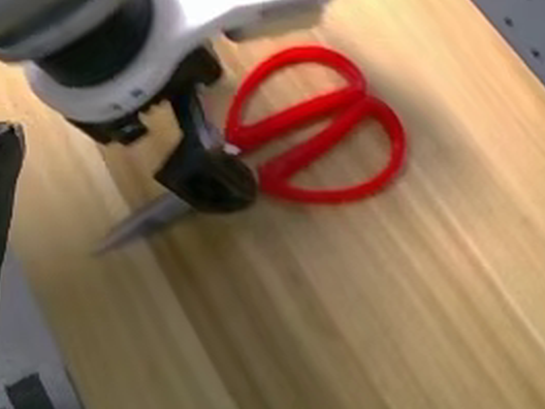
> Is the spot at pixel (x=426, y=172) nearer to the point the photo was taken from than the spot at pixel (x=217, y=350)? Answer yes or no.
no
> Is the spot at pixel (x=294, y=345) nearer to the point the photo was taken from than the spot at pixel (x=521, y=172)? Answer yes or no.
yes
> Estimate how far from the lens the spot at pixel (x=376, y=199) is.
16.2 inches
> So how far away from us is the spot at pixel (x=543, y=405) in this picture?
15.0 inches
